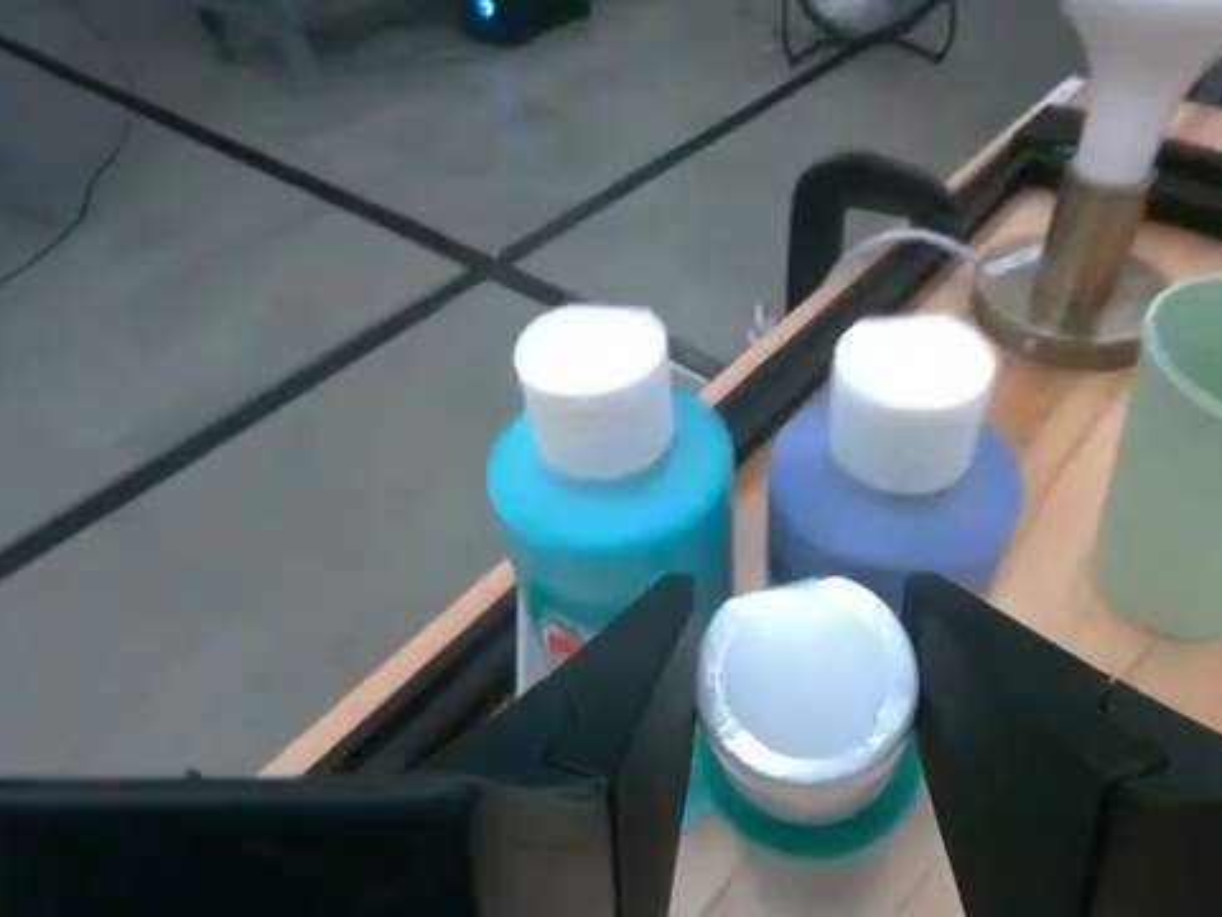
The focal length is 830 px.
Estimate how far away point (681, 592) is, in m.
0.097
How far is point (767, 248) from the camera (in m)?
2.073
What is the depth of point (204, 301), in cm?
197.4
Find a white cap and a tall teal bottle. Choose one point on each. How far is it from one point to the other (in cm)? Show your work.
White cap: pixel (591, 347), depth ~ 14.5 cm
Tall teal bottle: pixel (609, 462), depth ~ 15.1 cm
Gap in the image plane ~ 2.0 cm
Depth gap = 15.1 - 14.5 = 0.6 cm
Distance = sqrt(gap in the image plane**2 + depth gap**2) = sqrt(2.0**2 + 0.6**2) = 2.1 cm
